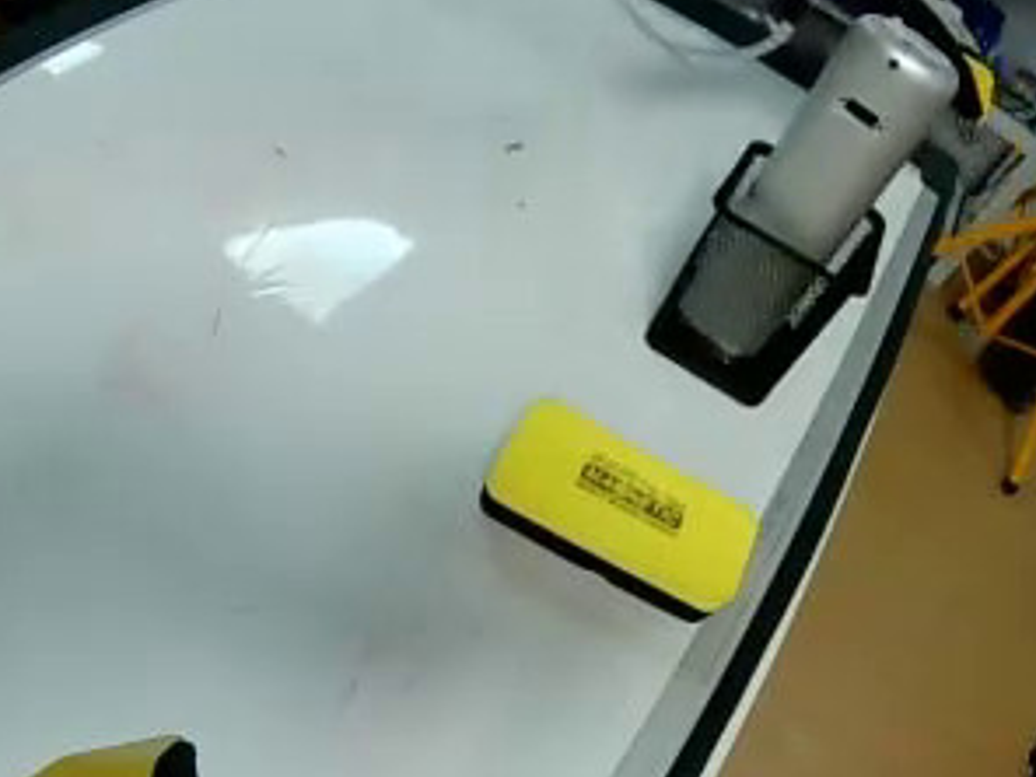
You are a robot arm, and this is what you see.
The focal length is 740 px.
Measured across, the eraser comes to 55 millimetres.
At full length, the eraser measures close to 111 millimetres.
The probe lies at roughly 280 millimetres from the camera.
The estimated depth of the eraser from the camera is 294 millimetres.
